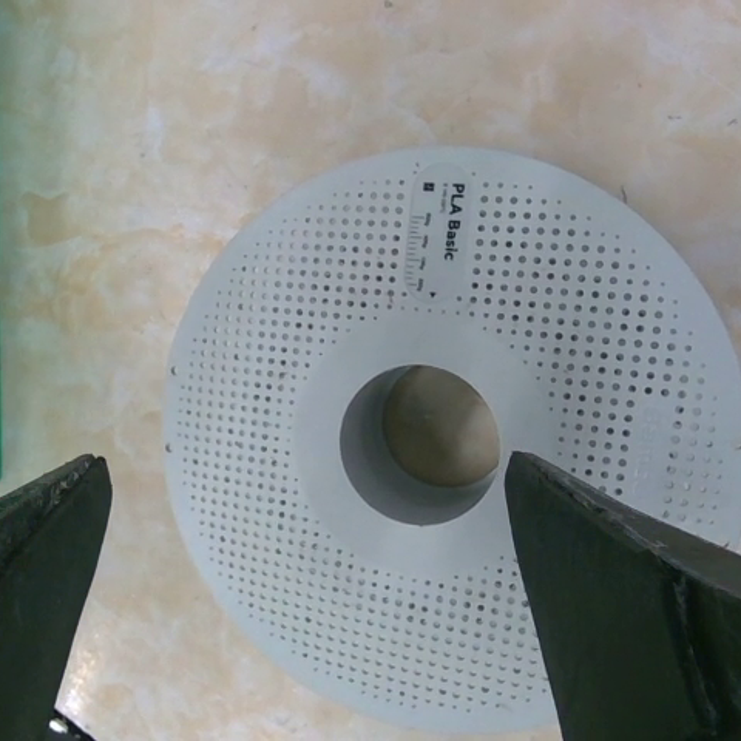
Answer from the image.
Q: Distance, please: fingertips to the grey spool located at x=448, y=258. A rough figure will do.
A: 102 mm
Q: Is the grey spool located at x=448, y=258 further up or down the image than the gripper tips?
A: up
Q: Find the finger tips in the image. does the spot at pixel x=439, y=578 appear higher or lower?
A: lower
